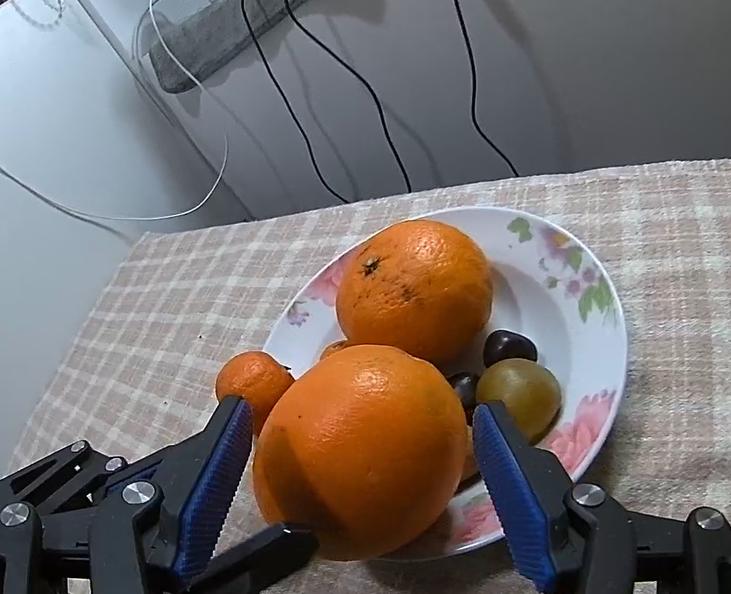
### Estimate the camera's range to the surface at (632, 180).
0.23 m

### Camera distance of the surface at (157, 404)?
0.30 m

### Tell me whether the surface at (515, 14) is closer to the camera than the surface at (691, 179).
no

